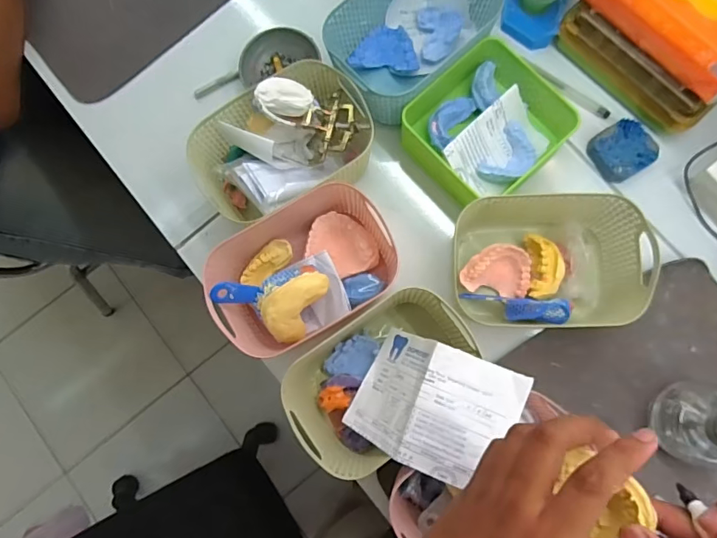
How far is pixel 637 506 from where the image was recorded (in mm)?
262

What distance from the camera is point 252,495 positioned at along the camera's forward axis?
33.34 inches

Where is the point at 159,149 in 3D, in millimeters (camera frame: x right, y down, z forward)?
(-226, -136, 550)

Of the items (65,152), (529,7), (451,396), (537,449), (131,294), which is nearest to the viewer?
(537,449)

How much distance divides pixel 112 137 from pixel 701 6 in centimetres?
60.4

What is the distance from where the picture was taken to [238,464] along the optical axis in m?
0.85

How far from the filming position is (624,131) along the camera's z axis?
1.659 feet

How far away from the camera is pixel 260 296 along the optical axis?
456 millimetres

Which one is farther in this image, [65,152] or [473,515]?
[65,152]

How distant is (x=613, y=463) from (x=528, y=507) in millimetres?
50

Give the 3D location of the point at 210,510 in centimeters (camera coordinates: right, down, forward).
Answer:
(-24.9, 40.7, 81.5)

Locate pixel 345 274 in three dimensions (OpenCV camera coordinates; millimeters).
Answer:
(-14, 5, 506)

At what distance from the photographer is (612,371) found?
47.6 centimetres

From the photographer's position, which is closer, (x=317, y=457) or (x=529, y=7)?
(x=317, y=457)

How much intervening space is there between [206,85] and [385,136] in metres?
0.21

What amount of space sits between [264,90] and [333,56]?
92 mm

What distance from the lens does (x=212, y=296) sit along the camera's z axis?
432 mm

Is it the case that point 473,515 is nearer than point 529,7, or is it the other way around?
point 473,515

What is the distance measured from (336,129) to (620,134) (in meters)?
0.30

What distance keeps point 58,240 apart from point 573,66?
0.79 metres

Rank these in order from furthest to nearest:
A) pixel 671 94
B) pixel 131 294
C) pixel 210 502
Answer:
pixel 131 294 > pixel 210 502 > pixel 671 94

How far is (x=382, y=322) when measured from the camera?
0.51 m

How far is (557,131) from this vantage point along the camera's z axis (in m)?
0.49
